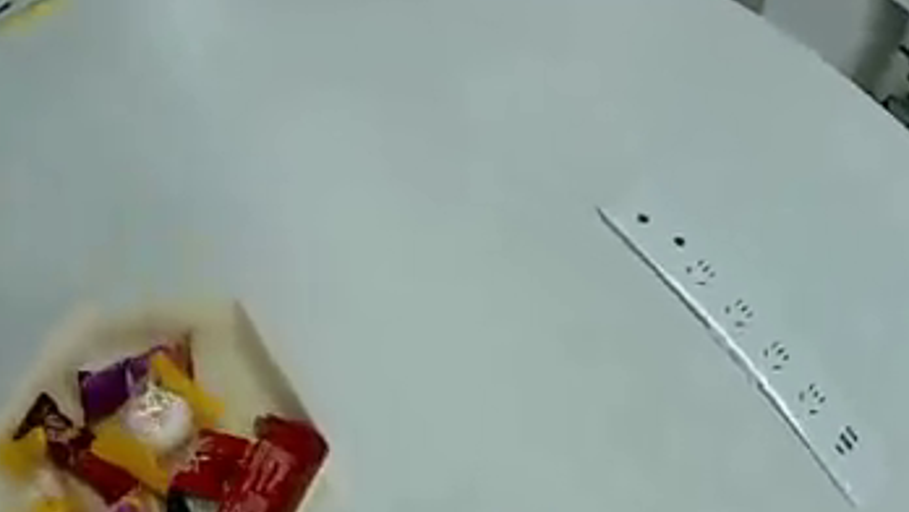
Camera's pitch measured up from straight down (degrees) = 40
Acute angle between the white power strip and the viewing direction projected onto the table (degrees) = 38
